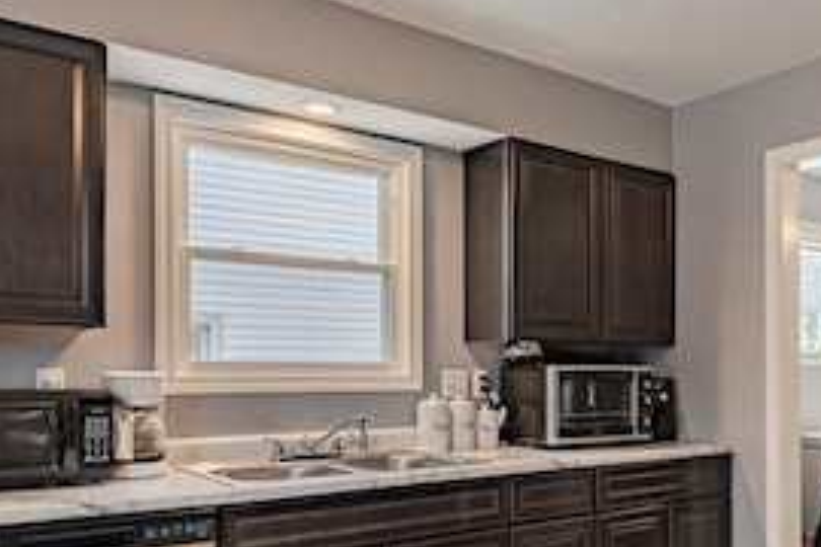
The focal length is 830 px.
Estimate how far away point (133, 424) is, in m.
2.549
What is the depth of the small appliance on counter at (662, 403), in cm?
386.7
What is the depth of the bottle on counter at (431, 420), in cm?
327.9
